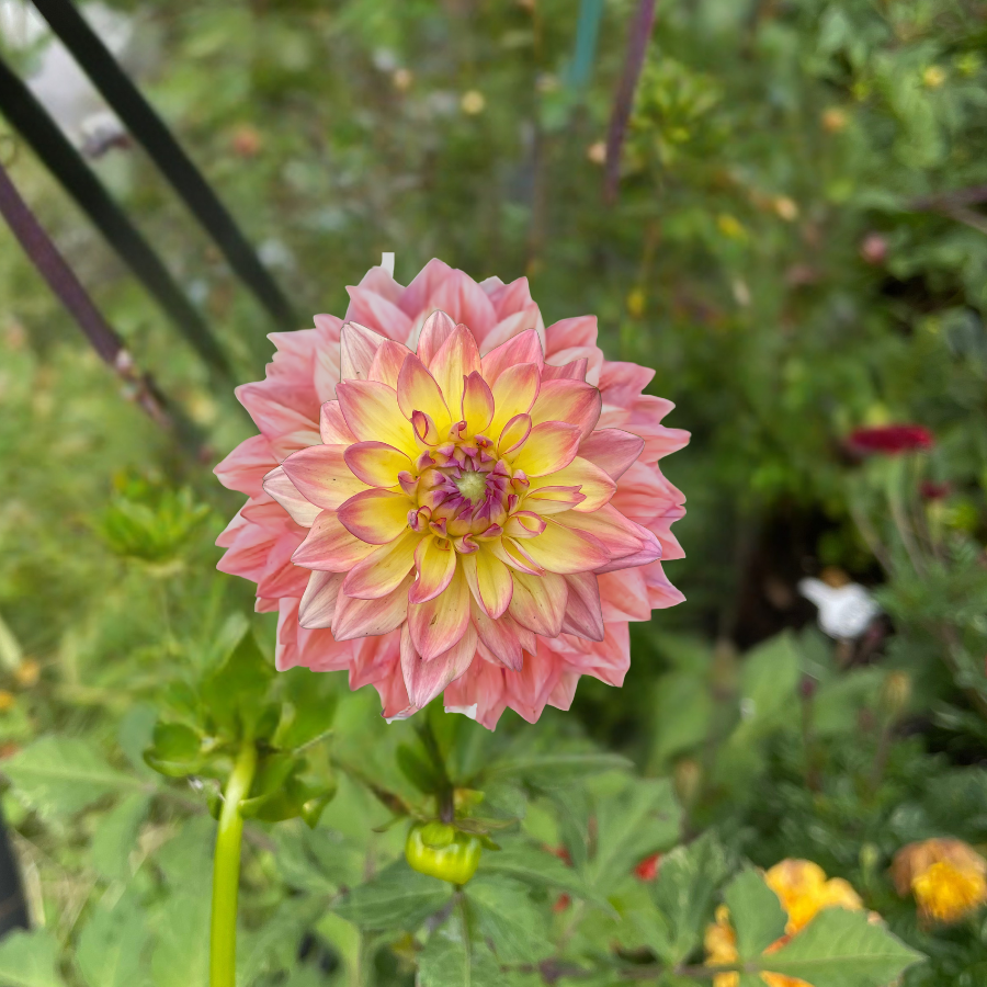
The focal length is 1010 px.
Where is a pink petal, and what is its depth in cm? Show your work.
Pixel: (441, 619)
Endpoints: (419, 653), (465, 579)
Size in pixels = sqrt((465 - 419)**2 + (653 - 579)**2) = 87 px
Real size ~ 2.2 cm
Depth = focal length * real size / size in pixels = 1010 * 2.2 / 87 = 25.5 cm
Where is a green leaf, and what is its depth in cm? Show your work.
Pixel: (557, 768)
Endpoints: (483, 773), (632, 762)
Size in pixels = sqrt((632 - 483)**2 + (773 - 762)**2) = 149 px
Real size ~ 4.5 cm
Depth = focal length * real size / size in pixels = 1010 * 4.5 / 149 = 30.5 cm
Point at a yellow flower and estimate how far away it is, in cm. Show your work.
Pixel: (808, 892)
Endpoints: (764, 881), (862, 906)
Size in pixels = sqrt((862 - 764)**2 + (906 - 881)**2) = 101 px
Real size ~ 4.0 cm
Depth = focal length * real size / size in pixels = 1010 * 4.0 / 101 = 40.0 cm
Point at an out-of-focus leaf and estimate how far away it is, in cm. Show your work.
Pixel: (688, 895)
Endpoints: (668, 962), (705, 834)
Size in pixels = sqrt((705 - 668)**2 + (962 - 834)**2) = 133 px
Real size ~ 4.6 cm
Depth = focal length * real size / size in pixels = 1010 * 4.6 / 133 = 34.9 cm
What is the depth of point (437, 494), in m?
0.257
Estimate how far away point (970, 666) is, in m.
0.485
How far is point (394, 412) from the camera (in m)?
0.253
